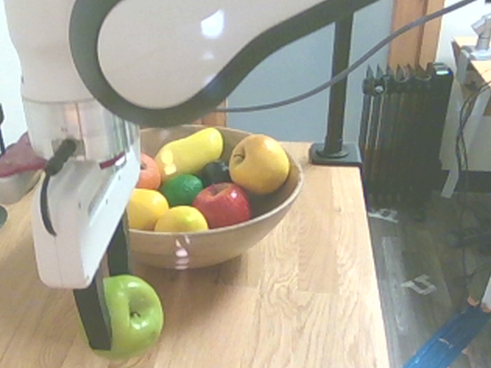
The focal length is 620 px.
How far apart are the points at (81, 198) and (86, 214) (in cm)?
1.7
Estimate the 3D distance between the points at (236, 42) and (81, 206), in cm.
17.0
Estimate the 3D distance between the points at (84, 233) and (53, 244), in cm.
2.4
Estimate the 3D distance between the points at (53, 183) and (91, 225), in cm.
5.2
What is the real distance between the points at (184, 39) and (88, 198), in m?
0.17
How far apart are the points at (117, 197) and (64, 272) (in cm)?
10.9
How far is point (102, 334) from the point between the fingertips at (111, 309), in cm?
4.1
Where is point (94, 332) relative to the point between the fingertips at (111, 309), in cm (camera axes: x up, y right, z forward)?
-1.4, -1.3, -3.7
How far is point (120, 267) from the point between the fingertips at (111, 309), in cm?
4.2
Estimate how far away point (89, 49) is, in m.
0.35
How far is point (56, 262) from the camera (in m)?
0.45
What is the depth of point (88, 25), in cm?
34.7
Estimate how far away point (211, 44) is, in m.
0.33
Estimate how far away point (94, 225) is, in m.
0.47
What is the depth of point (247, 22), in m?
0.33
